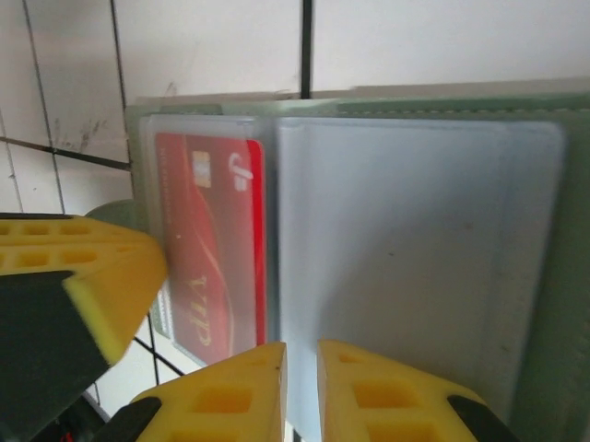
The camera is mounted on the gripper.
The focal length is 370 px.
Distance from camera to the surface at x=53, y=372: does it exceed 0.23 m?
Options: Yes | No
No
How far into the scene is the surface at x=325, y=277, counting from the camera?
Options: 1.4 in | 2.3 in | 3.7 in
3.7 in
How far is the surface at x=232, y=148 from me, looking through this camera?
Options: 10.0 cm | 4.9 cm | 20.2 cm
10.0 cm
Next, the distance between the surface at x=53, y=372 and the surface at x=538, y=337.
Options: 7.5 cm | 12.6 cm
12.6 cm
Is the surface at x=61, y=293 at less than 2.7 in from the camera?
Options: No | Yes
No
